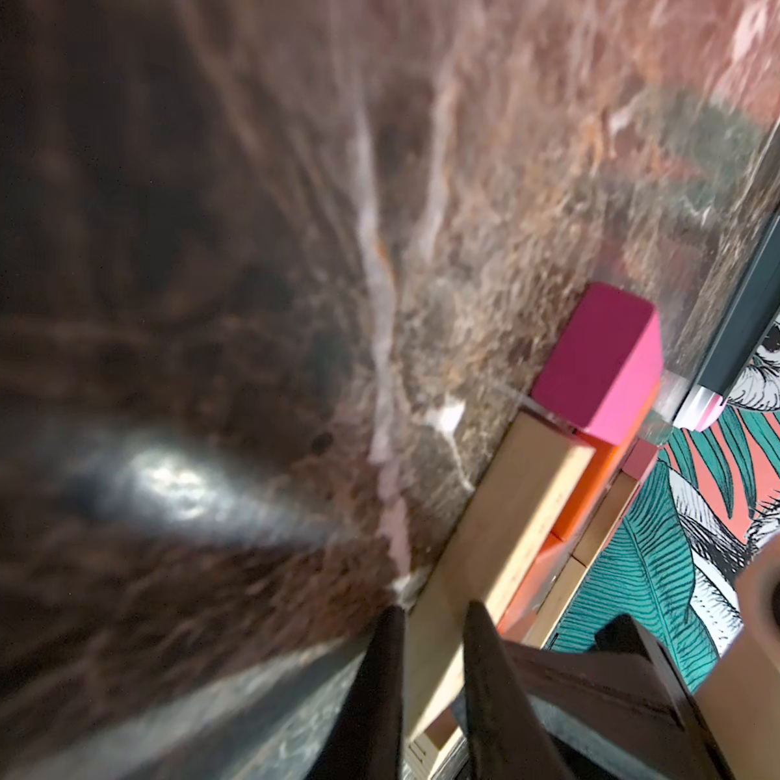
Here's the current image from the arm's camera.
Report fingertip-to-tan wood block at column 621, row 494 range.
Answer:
12 inches
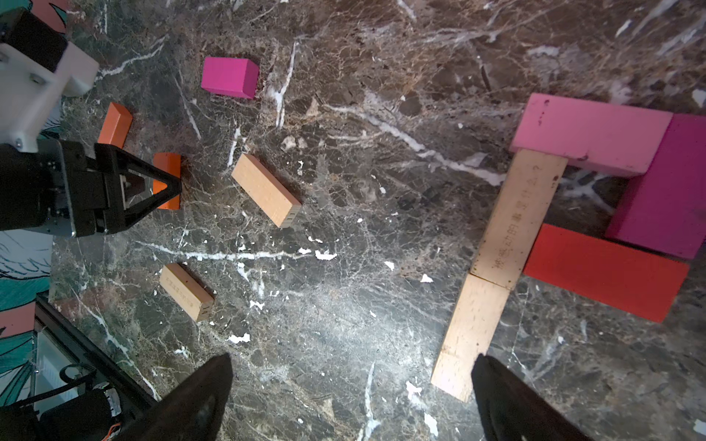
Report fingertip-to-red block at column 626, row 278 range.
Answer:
6 inches
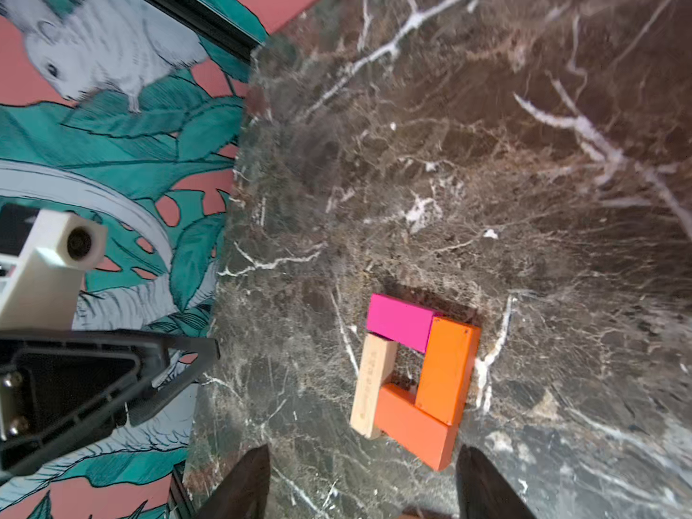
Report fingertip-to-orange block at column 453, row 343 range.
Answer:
5 inches
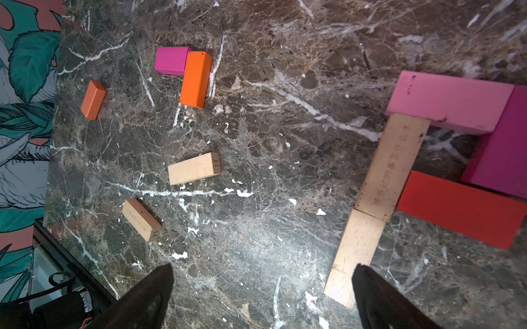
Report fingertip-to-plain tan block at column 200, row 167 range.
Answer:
6 inches
